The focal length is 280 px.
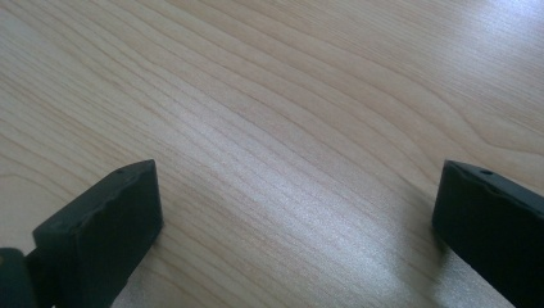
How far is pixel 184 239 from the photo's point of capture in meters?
0.09

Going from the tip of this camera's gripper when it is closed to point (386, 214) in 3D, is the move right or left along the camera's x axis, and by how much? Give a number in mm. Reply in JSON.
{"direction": "right", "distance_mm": 31}

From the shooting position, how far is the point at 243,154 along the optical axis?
0.11 metres

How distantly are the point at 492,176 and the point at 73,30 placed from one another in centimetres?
18.3

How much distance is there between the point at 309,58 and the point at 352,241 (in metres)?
0.08

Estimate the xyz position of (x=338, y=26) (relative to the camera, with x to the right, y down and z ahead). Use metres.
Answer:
(0.034, -0.064, 0.139)

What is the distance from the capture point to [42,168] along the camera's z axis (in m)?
0.10

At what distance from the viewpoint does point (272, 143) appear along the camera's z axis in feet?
0.36

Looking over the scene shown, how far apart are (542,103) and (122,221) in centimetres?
16.3

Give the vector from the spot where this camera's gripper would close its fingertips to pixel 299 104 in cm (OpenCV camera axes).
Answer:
(0.3, -2.9, 0.5)

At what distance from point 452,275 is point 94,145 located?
136 millimetres

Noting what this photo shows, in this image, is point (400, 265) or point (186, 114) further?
point (186, 114)

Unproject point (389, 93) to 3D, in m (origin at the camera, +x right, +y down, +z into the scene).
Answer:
(0.051, -0.027, 0.120)

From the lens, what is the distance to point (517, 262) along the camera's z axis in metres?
0.06

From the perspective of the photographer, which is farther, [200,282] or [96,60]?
[96,60]

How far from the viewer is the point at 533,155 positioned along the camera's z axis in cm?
10.6

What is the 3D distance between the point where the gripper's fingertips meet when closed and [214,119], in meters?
0.04

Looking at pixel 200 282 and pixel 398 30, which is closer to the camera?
pixel 200 282

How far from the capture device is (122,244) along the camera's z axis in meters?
0.07

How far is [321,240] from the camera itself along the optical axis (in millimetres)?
93

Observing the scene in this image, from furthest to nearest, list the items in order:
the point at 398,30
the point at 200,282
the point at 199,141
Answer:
1. the point at 398,30
2. the point at 199,141
3. the point at 200,282

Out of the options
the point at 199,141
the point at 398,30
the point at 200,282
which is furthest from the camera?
the point at 398,30

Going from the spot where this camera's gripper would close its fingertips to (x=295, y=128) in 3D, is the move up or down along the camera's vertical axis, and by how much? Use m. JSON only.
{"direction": "up", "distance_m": 0.019}

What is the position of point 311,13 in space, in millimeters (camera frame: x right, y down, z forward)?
(21, -73, 143)

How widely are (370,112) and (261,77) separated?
0.05m

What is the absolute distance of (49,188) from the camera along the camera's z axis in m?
0.10

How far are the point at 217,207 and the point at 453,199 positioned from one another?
0.07m
